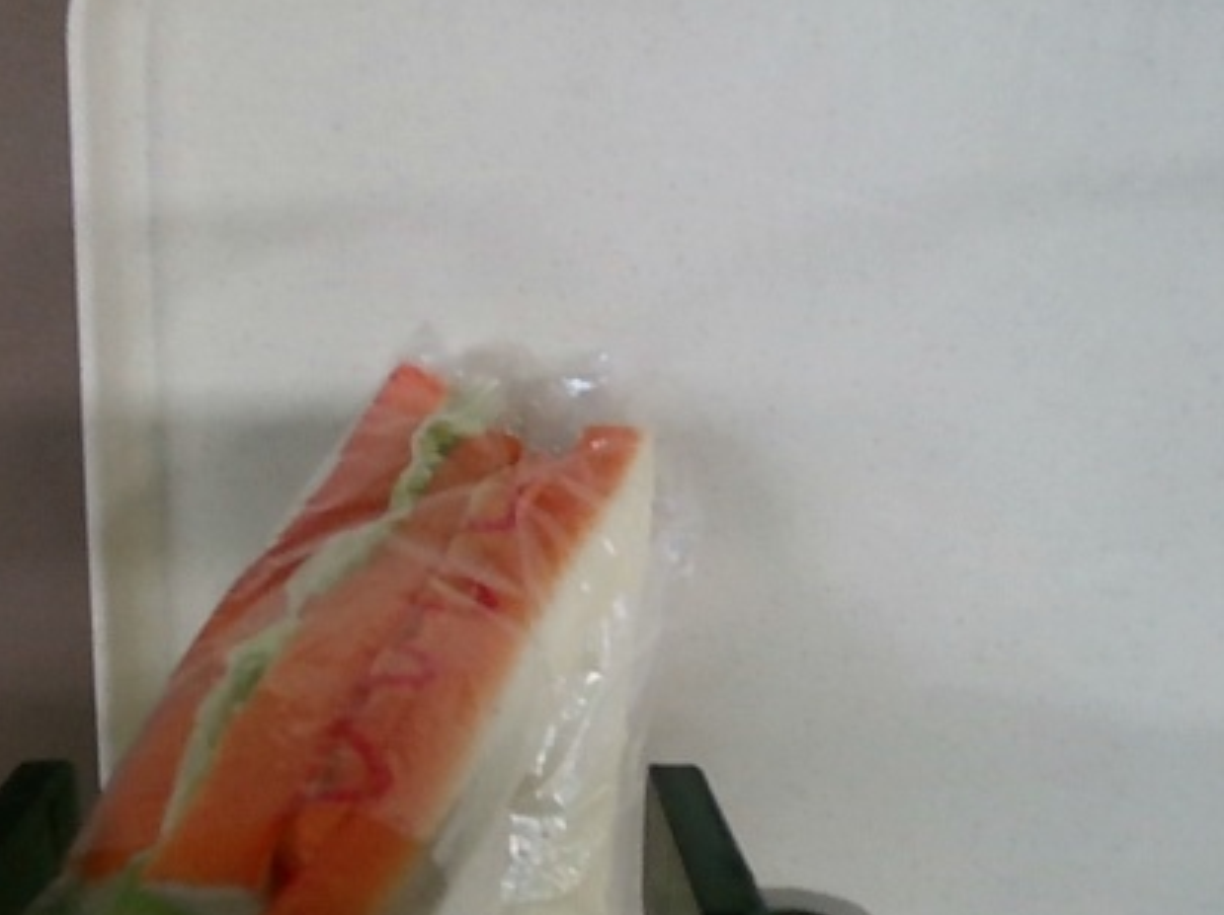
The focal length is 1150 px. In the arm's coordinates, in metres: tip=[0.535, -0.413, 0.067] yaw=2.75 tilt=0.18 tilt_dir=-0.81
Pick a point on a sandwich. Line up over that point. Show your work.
Sandwich: at (392, 726)
Where the gripper would land: (370, 797)
Error right in the picture ≈ 0.009 m
Error up in the picture ≈ 0.020 m
Picture right, in the arm's axes = (cos(yaw), sin(yaw)) = (cos(2.75), sin(2.75)) = (-0.924, 0.382)
Picture up, in the arm's axes = (-sin(yaw), cos(yaw)) = (-0.382, -0.924)
Move = error right × picture right + error up × picture up = 0.009 × (-0.924, 0.382) + 0.020 × (-0.382, -0.924) = (-0.016, -0.015) m
New position = tip + move = (0.535, -0.413) + (-0.016, -0.015) = (0.519, -0.428) m
Length of the move = √((-0.016)² + (-0.015)²) = 0.022 m
Lined up to begin with (within 0.02 m)? 0.022 ≥ 0.02, so no
